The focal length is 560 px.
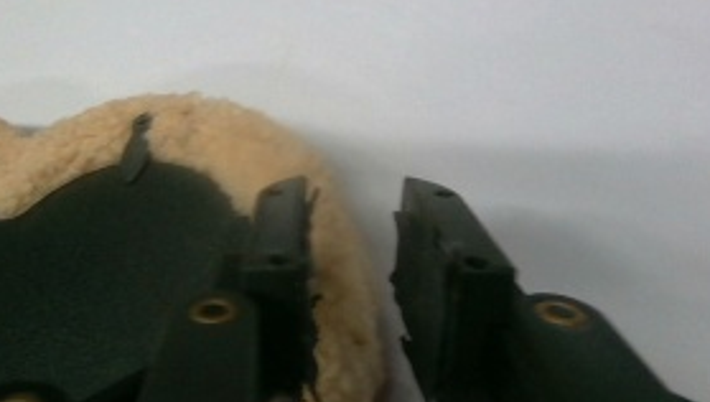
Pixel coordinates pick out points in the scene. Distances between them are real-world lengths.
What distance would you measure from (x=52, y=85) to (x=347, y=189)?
138 millimetres

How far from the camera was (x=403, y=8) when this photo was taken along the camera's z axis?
183 mm

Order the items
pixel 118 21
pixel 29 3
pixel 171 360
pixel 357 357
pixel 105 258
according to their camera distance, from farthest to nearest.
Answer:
pixel 29 3 > pixel 118 21 > pixel 105 258 > pixel 357 357 > pixel 171 360

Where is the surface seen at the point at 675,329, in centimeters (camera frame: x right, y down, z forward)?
(6.6, 2.7, 12.1)

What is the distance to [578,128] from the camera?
148 millimetres

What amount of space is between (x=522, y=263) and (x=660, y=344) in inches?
1.23

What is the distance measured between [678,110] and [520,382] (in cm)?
10.5

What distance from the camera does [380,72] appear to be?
0.172 meters

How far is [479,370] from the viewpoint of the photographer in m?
0.078

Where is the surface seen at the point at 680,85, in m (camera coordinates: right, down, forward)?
(0.081, -0.029, 0.147)

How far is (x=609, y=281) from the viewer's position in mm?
128

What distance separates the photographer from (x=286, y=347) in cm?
7.7

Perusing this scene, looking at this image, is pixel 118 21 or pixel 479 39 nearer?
pixel 479 39

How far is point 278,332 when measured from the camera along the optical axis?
76 mm

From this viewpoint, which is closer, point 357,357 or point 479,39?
point 357,357

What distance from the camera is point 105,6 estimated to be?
0.743 ft

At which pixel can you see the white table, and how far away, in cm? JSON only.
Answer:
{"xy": [525, 36], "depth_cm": 16.6}

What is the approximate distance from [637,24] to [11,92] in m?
0.225
